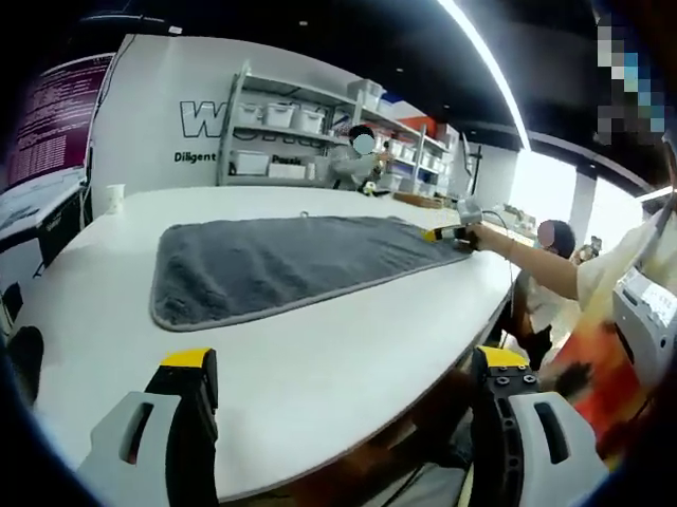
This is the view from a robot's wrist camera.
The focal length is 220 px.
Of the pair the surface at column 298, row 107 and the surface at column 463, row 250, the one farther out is the surface at column 298, row 107.
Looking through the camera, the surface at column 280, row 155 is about 273 cm away.
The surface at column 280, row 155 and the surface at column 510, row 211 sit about 371 cm from each other.
